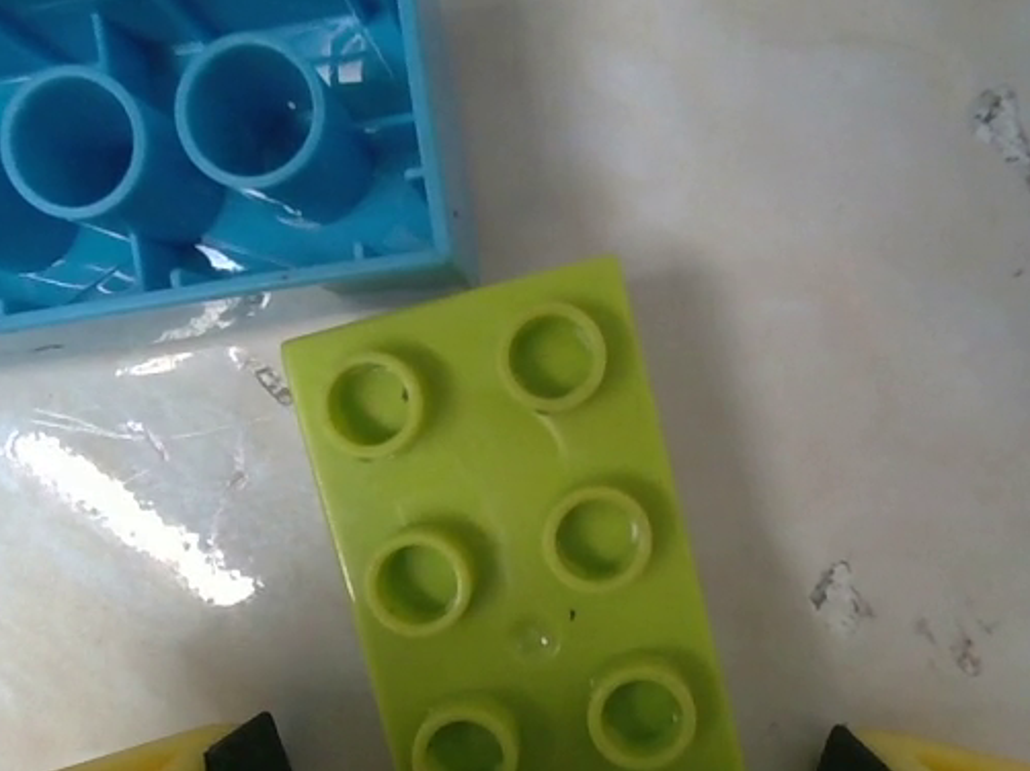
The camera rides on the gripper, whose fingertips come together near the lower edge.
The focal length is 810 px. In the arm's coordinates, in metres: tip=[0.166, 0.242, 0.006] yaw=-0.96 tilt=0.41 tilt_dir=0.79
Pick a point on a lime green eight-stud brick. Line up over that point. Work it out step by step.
Lime green eight-stud brick: pixel (534, 616)
Where the gripper would land: (549, 764)
Gap right in the image: about 0.000 m
Gap up in the image: about 0.021 m
Image right, in the arm's axes = (cos(yaw), sin(yaw)) = (cos(-0.96), sin(-0.96)) = (0.574, -0.819)
Image up, in the arm's axes = (-sin(yaw), cos(yaw)) = (0.819, 0.574)
Move = gap right * image right + gap up * image up = 0.000 * (0.574, -0.819) + 0.021 * (0.819, 0.574) = (0.017, 0.012) m
Goal = tip + move = (0.166, 0.242) + (0.017, 0.012) = (0.183, 0.254) m
Length of the move = sqrt(0.017^2 + 0.012^2) = 0.021 m
Lined up to begin with (within 0.02 m)? 0.021 >= 0.02, so no
